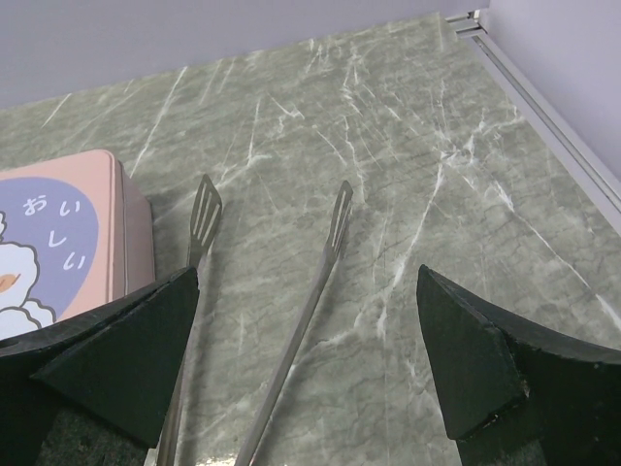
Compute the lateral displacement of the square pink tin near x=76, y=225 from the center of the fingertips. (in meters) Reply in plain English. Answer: The arm's lateral step to align the jaws with the square pink tin near x=76, y=225 is 0.159 m to the left.
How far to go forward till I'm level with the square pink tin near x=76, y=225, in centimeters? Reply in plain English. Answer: To be level with the square pink tin near x=76, y=225, the gripper must still advance 8.3 cm.
